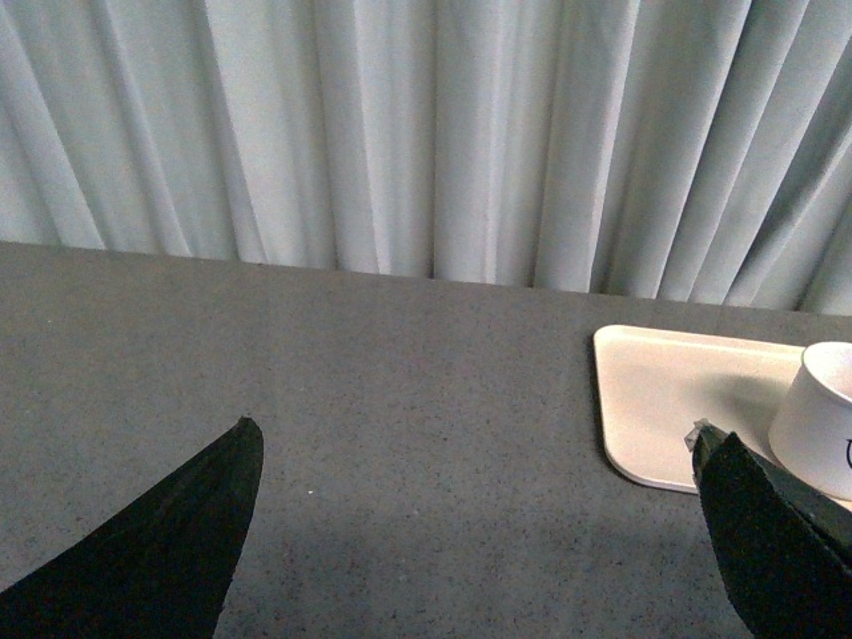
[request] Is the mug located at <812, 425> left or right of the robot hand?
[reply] Right, as far as I can tell.
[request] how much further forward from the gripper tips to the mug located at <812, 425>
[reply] Approx. 8.2 in.
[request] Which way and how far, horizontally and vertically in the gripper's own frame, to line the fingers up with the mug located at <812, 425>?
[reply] The gripper should go 10.4 in to the right and 6.9 in down.
